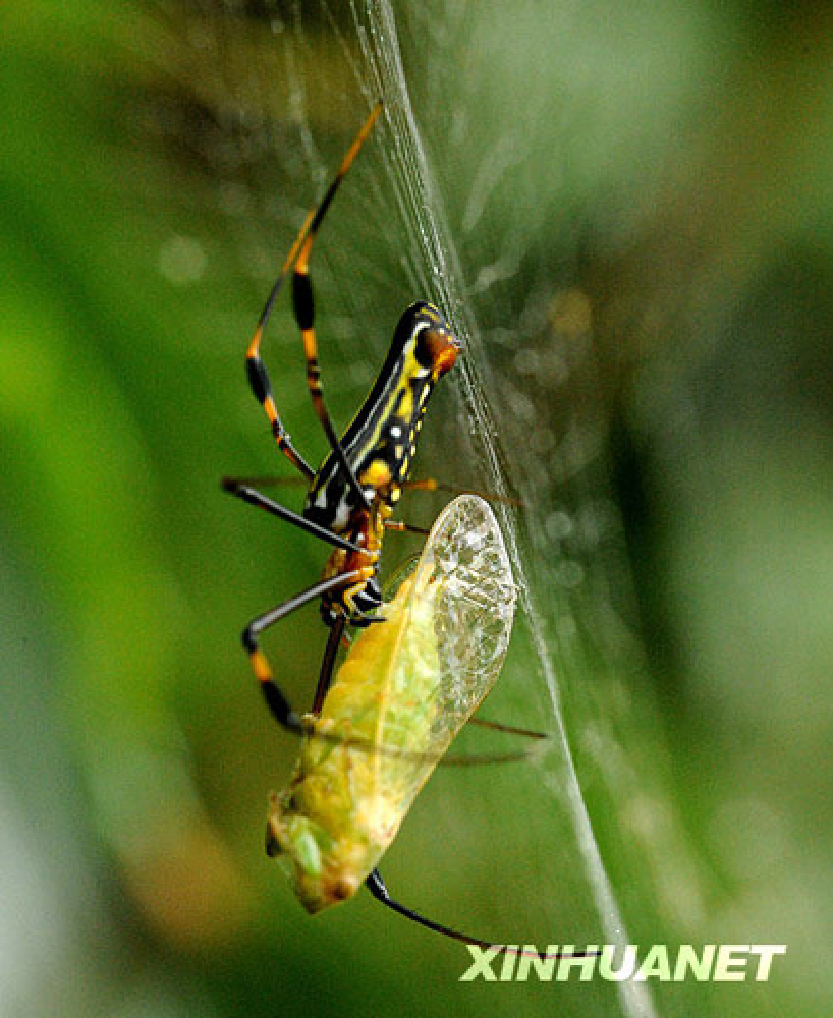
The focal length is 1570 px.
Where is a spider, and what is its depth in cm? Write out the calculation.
Location: (353, 457)
Edges: (298, 725), (377, 102)
Size in the image = √((377 − 298)² + (725 − 102)²) = 628 px
Physical size ≈ 6.9 cm
Distance = focal length × physical size / size in the image = 1570 × 6.9 / 628 = 17.2 cm
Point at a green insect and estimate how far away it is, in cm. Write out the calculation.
Location: (398, 711)
Edges: (304, 902), (491, 512)
Size in the image = √((491 − 304)² + (902 − 512)²) = 433 px
Physical size ≈ 4.3 cm
Distance = focal length × physical size / size in the image = 1570 × 4.3 / 433 = 15.6 cm
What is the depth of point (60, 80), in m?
0.215
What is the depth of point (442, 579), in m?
0.160
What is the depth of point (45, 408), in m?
0.203
